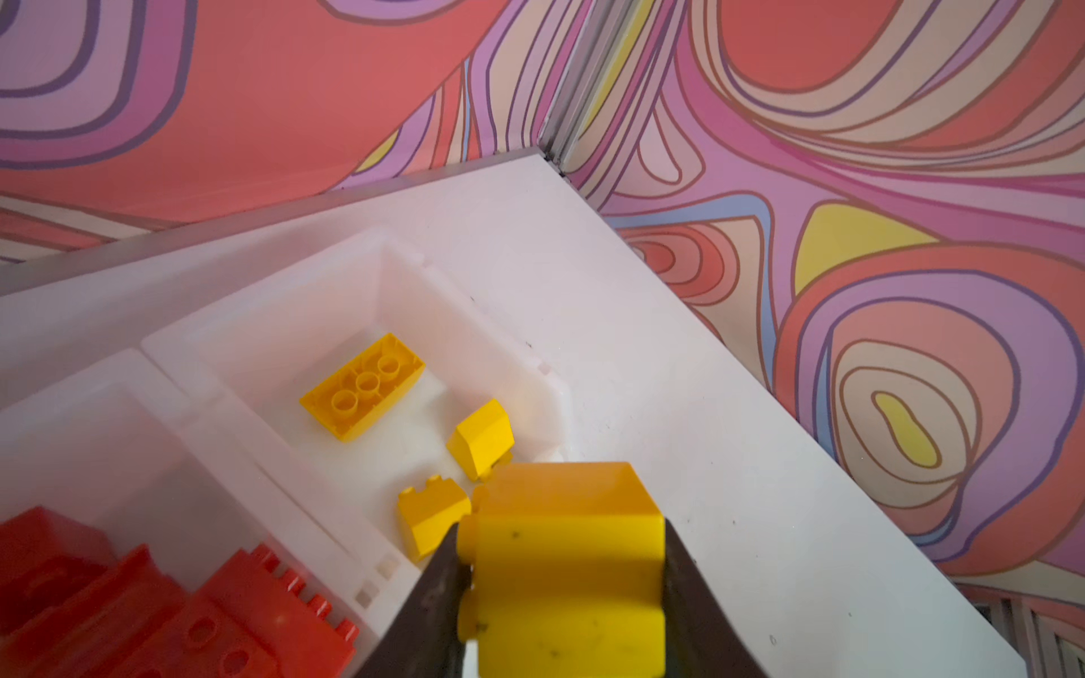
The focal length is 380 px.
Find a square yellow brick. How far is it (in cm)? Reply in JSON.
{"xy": [480, 441], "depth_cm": 22.7}
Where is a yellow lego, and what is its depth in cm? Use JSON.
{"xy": [352, 399], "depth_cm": 21.6}
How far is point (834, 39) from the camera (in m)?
0.32
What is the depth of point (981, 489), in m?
0.39
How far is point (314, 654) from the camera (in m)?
0.15
